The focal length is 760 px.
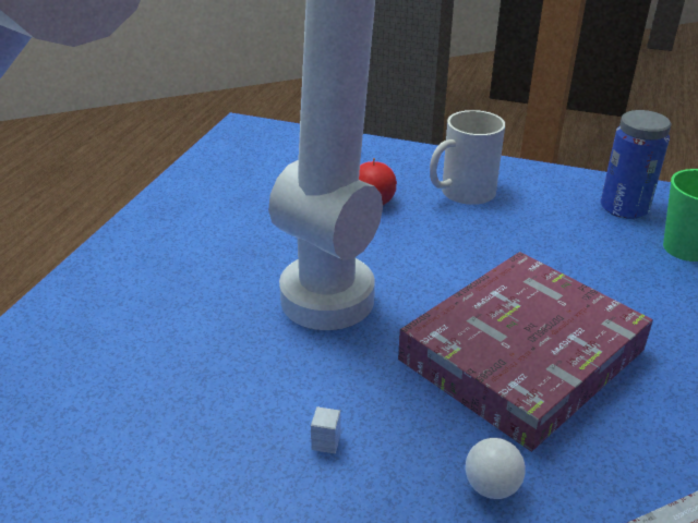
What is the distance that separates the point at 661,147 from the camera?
0.942m

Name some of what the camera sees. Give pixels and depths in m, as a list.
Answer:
- jar (635, 163): 0.954 m
- mug (470, 157): 0.994 m
- box (524, 347): 0.737 m
- ball (495, 467): 0.617 m

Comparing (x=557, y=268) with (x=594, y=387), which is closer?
(x=594, y=387)

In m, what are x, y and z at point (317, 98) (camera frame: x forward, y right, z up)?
(0.702, -0.029, 0.150)

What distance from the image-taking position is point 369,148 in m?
1.166

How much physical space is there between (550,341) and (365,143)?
537mm

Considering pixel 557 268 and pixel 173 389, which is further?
pixel 557 268

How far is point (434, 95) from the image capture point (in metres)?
2.668

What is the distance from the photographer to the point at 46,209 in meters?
2.650

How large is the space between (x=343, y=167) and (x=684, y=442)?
0.406m

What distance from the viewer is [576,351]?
733 mm

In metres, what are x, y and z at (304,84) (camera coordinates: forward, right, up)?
(0.709, -0.041, 0.165)

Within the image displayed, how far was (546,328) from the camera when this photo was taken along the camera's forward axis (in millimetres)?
760

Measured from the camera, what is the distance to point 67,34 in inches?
12.46

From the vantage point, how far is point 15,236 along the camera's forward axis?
2.512 meters

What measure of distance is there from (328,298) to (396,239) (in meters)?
0.187

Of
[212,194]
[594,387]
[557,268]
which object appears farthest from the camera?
[212,194]

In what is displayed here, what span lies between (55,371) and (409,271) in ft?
1.333
